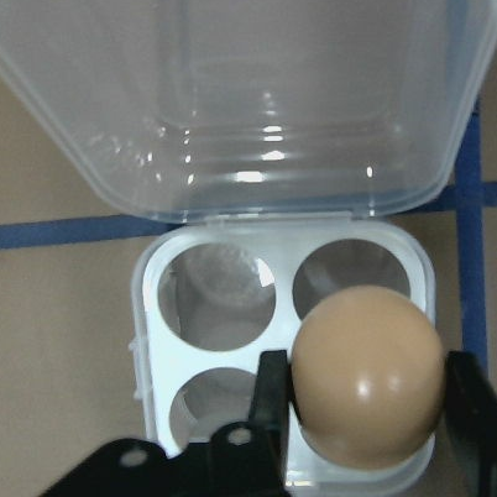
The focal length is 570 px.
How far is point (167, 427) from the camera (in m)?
0.218
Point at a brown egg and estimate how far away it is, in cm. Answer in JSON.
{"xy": [367, 375], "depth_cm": 13.8}
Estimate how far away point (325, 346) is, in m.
0.144
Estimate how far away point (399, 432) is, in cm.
13.7
